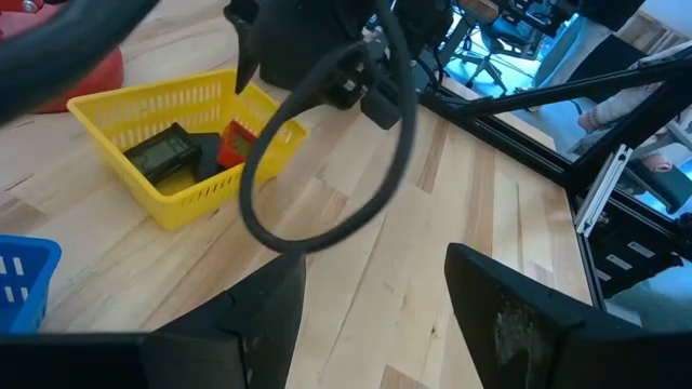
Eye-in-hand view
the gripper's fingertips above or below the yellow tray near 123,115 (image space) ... below
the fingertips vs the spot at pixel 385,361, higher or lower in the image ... higher
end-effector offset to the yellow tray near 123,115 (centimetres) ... left by 19.4; up by 2.2; forward by 19.2
